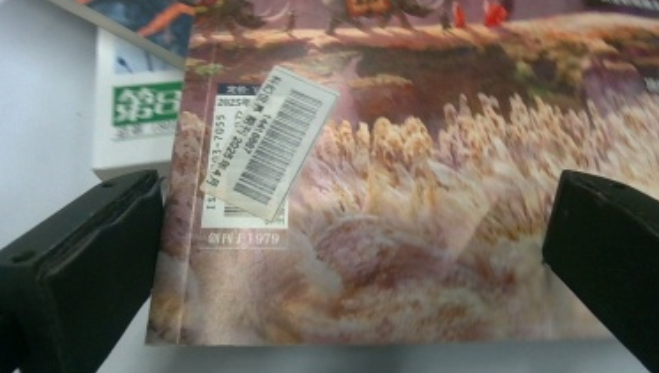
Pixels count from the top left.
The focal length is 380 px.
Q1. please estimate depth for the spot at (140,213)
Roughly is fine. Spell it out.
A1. eight centimetres

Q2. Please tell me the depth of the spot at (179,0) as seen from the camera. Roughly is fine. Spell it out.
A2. twelve centimetres

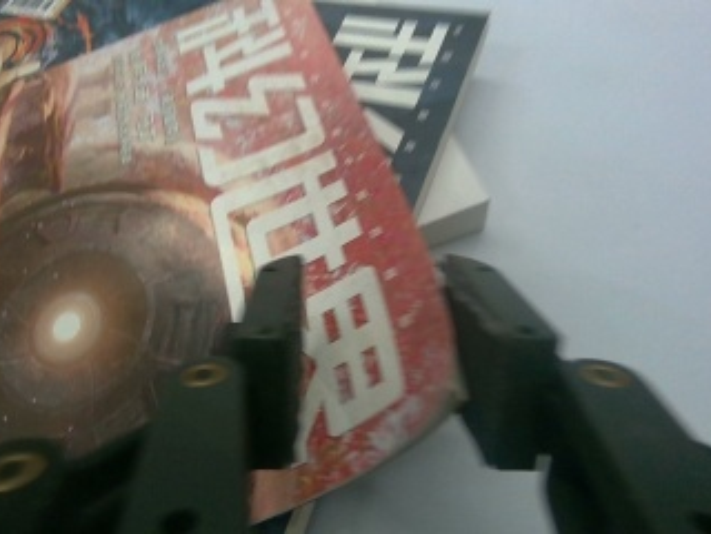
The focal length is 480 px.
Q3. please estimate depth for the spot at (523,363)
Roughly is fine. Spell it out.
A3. seven centimetres

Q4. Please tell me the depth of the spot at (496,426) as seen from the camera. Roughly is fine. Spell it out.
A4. eight centimetres

